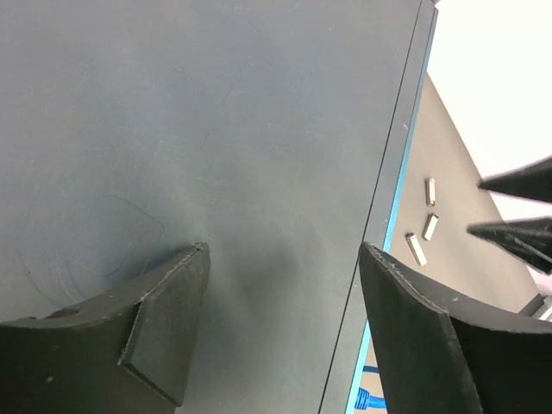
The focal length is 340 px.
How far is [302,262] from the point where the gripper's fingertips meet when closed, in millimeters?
30

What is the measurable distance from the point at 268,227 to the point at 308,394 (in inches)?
3.30

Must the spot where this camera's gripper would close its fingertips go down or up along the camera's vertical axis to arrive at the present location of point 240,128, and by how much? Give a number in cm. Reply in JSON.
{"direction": "up", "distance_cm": 6.0}

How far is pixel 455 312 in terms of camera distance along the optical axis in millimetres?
74

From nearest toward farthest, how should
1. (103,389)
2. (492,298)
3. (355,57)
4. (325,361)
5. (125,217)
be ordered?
(103,389) → (125,217) → (325,361) → (355,57) → (492,298)

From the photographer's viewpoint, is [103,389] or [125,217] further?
[125,217]

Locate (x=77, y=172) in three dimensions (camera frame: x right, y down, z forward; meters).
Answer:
(-0.084, -0.014, 0.138)

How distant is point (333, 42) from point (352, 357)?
19.2cm

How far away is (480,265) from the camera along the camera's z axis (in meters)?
0.674

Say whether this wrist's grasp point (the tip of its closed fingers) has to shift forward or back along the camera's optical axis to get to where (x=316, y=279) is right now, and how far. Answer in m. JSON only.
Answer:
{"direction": "forward", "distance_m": 0.028}

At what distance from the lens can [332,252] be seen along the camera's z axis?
0.609 ft

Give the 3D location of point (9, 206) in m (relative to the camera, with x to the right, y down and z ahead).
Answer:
(-0.102, 0.000, 0.125)

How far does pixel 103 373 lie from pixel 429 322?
0.070 m

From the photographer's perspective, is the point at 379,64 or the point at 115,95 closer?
the point at 115,95

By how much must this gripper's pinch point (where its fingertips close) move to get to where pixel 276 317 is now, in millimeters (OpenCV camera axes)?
(-3, 34, 15)

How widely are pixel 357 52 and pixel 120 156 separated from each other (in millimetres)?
169

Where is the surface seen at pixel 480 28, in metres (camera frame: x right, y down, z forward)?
(0.421, -0.377, 0.700)

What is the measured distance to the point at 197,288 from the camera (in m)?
0.132

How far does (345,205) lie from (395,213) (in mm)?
38

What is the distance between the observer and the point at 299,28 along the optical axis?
209mm

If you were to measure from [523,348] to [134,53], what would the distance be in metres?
0.179

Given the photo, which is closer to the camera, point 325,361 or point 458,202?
point 325,361

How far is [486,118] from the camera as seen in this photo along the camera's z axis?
2.456 feet

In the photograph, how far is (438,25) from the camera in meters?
0.767

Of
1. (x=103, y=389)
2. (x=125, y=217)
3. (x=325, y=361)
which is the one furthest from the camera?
(x=325, y=361)

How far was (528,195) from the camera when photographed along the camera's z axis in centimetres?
34.6

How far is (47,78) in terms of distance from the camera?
0.458 feet
